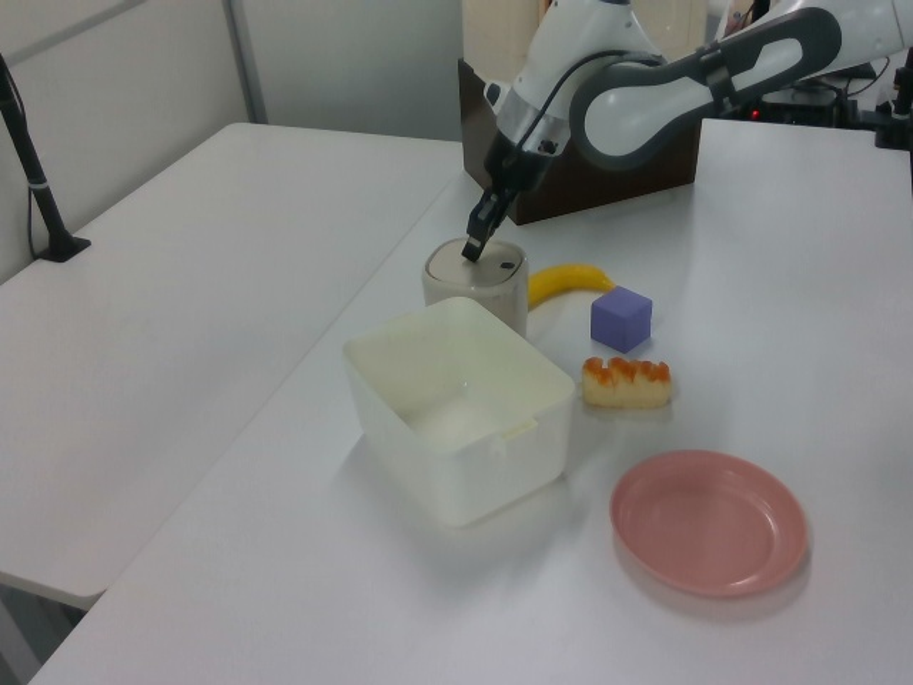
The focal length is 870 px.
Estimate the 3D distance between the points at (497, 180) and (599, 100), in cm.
20.2
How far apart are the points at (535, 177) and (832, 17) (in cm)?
35.6
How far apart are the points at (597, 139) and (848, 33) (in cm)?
24.6
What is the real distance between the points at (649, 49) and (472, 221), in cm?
27.8
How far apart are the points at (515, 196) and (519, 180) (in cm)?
5.8
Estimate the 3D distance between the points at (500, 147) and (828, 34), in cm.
36.8
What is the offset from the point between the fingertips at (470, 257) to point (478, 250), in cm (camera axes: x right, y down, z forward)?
1.1, -0.7, -1.7
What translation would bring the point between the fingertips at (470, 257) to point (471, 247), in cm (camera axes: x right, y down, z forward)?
0.1, -1.0, -2.4
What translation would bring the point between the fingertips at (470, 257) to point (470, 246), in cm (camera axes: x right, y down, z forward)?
0.0, -1.2, -2.4
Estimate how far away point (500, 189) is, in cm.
103.5
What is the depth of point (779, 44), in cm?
80.7
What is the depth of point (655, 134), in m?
0.86
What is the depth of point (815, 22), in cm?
79.8
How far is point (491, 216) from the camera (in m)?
1.07
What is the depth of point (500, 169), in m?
1.02
